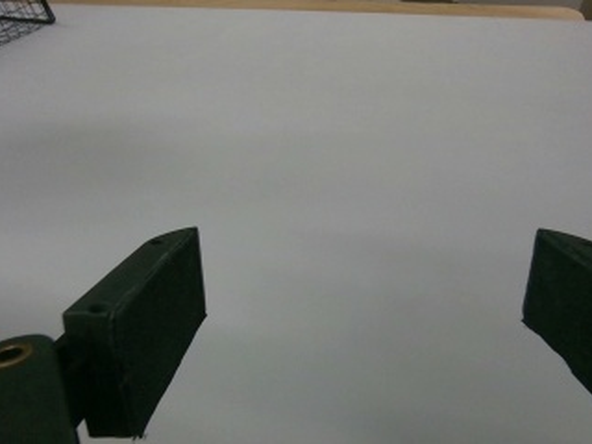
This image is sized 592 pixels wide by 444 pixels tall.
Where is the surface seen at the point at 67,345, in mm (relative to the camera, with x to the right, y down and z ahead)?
(-36, 20, 66)

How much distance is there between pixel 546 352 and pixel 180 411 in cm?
13.9

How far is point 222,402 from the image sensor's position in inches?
5.84

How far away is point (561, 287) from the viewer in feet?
0.27

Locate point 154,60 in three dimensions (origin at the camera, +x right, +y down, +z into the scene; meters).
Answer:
(-0.127, -0.147, 0.374)

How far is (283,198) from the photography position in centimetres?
22.3

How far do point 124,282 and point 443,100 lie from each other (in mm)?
264

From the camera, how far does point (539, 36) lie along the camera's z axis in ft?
1.11

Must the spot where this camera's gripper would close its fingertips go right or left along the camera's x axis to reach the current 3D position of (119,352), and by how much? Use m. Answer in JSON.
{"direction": "left", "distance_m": 0.046}

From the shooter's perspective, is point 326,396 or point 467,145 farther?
point 467,145

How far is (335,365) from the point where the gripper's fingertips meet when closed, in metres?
0.06

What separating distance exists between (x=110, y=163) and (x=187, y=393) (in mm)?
168

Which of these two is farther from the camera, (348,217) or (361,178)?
(361,178)

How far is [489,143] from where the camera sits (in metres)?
0.24

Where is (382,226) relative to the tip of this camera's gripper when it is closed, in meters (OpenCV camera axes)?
(0.026, -0.004, 0.090)

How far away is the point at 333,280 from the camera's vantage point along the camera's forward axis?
18.1cm

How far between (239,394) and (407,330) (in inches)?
2.73

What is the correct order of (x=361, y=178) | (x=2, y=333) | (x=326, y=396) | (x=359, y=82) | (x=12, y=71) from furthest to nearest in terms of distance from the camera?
1. (x=12, y=71)
2. (x=359, y=82)
3. (x=361, y=178)
4. (x=2, y=333)
5. (x=326, y=396)

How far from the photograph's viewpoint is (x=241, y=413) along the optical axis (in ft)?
0.48

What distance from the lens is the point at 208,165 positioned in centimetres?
25.1

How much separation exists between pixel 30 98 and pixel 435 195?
12.85 inches

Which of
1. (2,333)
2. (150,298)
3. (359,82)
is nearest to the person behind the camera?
(150,298)

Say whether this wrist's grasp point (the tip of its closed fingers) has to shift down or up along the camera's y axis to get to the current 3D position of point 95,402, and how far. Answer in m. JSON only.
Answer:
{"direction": "down", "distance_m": 0.023}

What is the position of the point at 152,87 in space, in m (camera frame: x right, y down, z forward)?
(-0.115, -0.108, 0.334)

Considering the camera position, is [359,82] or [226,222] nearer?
[226,222]

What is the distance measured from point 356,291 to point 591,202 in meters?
0.14

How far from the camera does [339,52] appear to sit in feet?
1.15
